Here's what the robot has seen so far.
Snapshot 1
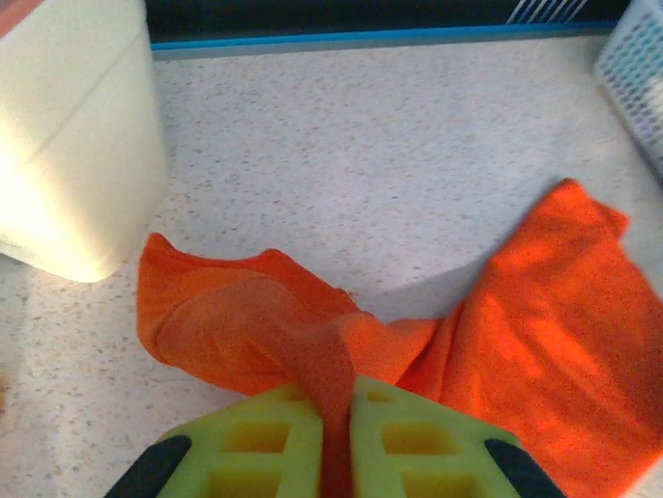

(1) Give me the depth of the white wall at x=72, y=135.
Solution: about 17.4cm
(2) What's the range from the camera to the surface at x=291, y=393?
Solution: about 8.0cm
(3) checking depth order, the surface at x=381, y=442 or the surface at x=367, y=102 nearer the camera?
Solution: the surface at x=381, y=442
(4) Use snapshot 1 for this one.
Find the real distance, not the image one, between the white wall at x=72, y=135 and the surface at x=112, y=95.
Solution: about 3.1cm
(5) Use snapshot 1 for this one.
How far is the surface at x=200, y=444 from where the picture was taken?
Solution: about 6.2cm
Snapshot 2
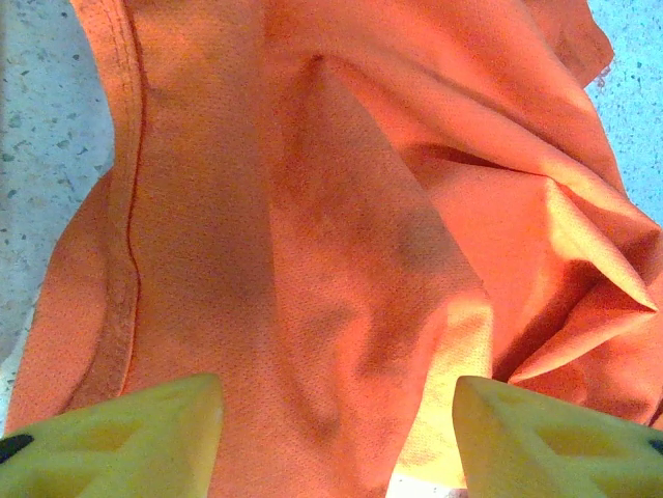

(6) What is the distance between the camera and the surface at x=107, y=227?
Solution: about 13.2cm
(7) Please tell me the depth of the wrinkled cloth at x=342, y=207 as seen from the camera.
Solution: about 15.4cm
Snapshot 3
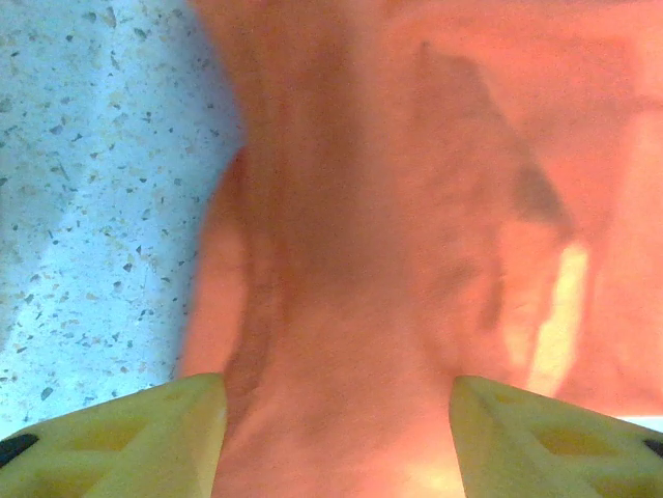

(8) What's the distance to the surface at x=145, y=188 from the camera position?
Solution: about 13.9cm
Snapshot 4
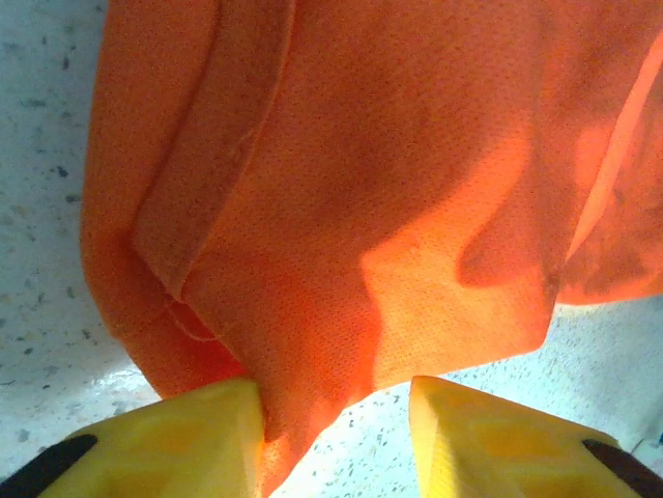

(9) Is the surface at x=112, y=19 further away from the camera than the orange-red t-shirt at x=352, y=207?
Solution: no
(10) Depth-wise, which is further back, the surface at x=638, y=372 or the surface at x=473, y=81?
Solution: the surface at x=638, y=372
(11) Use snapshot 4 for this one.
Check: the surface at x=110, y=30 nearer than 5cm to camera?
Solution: no
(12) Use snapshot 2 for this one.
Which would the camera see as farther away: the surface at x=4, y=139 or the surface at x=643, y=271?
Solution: the surface at x=643, y=271
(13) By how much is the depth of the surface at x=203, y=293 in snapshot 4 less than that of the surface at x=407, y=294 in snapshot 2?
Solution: 5.3cm
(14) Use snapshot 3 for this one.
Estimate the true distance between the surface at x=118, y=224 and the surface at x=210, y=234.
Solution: about 3.1cm
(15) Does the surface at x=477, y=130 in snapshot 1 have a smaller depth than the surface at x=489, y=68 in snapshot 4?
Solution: no
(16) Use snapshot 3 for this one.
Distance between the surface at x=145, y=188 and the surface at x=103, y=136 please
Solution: about 2.1cm
